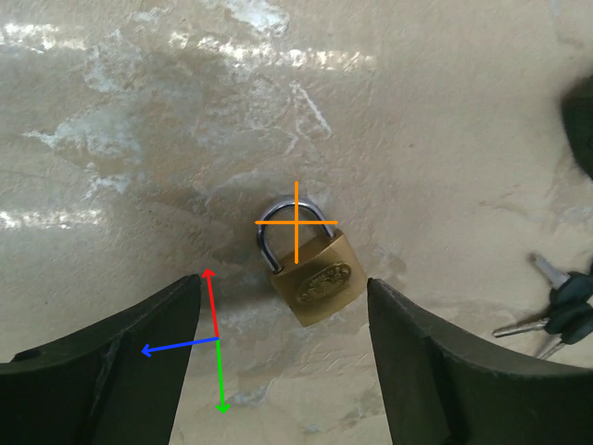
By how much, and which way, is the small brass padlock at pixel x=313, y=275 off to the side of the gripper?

Best guess: 1.3 cm right.

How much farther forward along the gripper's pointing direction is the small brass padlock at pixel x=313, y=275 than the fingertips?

0.5 cm forward.

